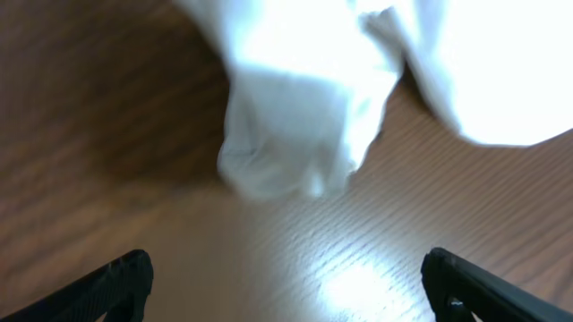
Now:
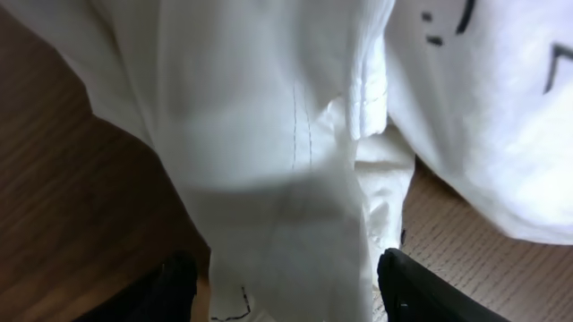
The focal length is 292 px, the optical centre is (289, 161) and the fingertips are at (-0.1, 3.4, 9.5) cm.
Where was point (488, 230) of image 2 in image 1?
[449, 140]
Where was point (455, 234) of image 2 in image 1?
[422, 140]
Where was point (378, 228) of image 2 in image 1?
[360, 116]
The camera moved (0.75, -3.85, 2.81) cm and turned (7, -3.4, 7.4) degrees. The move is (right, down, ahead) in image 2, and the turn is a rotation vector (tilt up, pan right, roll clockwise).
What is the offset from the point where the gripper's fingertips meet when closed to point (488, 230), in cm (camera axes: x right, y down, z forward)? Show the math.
Same point in image 1: (449, 140)
Lens distortion: small
With the camera's turn undone = (449, 140) rotated by (-7, 3.4, -7.4) degrees = (469, 153)
Disparity in y = 153 - 230 = -77 px
Pixels from centre = 153 - 161 = -8 px
Depth = (focal length · move down - pixels from centre · move ahead) / disparity = (292 · (-3.85) - (-8) · 2.81) / (-77) = (-1124.2 - (-22.48)) / (-77) = -1101.72 / (-77) = 14.3 cm
Right of the camera ≈ 9.9 cm
Down from the camera ≈ 3.4 cm
Offset = (right, down, depth) - fingertips = (9.9, 3.4, 14.3) - (-0.1, 3.4, 9.5) = (10.0, 0.0, 4.8) cm
Between the fingers? no
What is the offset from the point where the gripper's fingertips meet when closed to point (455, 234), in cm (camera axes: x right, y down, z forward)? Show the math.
Same point in image 1: (422, 140)
Lens distortion: small
With the camera's turn undone = (422, 140) rotated by (-7, 3.4, -7.4) degrees = (441, 157)
Disparity in y = 157 - 234 = -77 px
Pixels from centre = 157 - 161 = -4 px
Depth = (focal length · move down - pixels from centre · move ahead) / disparity = (292 · (-3.85) - (-4) · 2.81) / (-77) = (-1124.2 - (-11.24)) / (-77) = -1112.96 / (-77) = 14.5 cm
Right of the camera ≈ 8.4 cm
Down from the camera ≈ 3.7 cm
Offset = (right, down, depth) - fingertips = (8.4, 3.7, 14.5) - (-0.1, 3.4, 9.5) = (8.5, 0.3, 5.0) cm
Between the fingers? no
